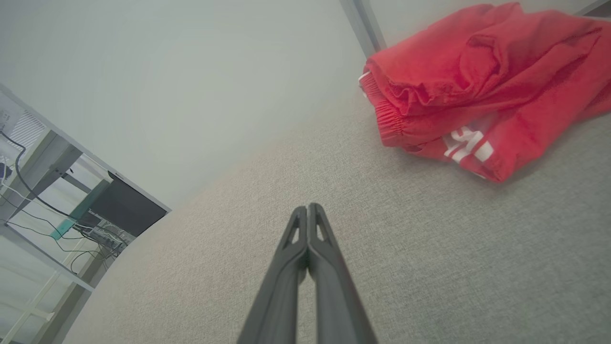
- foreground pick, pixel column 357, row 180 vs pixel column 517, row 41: pixel column 517, row 41
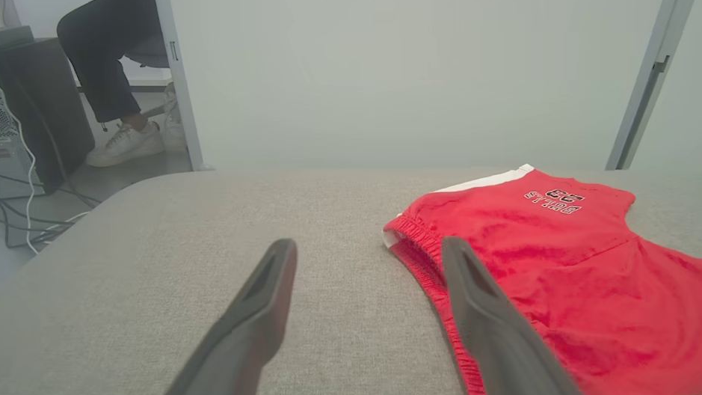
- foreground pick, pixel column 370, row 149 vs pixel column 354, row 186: pixel column 354, row 186
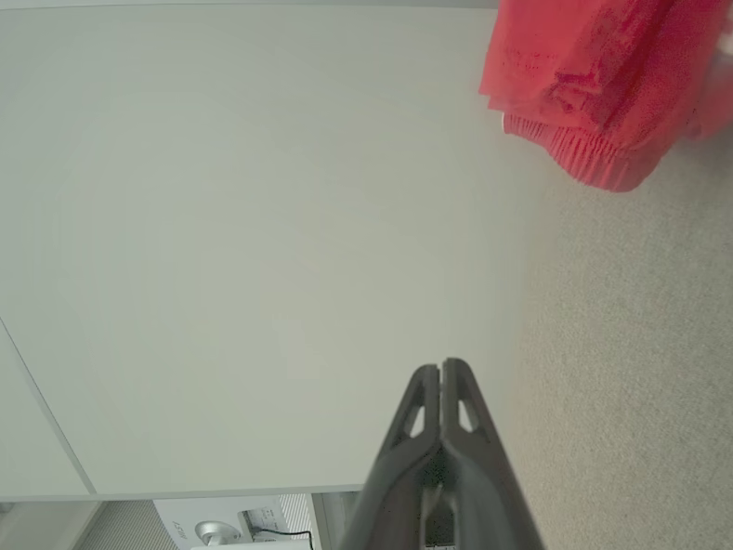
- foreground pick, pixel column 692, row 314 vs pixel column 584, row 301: pixel column 692, row 314
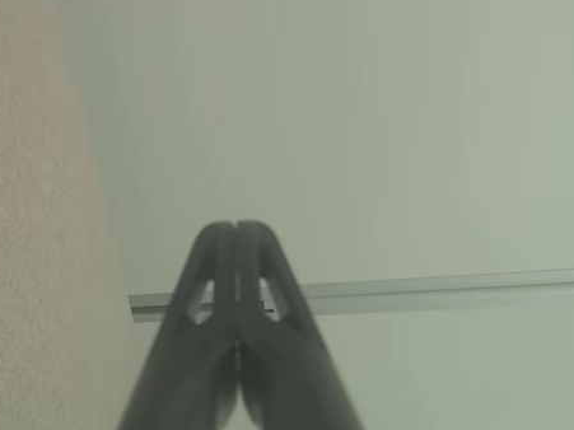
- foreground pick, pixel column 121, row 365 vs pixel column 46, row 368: pixel column 46, row 368
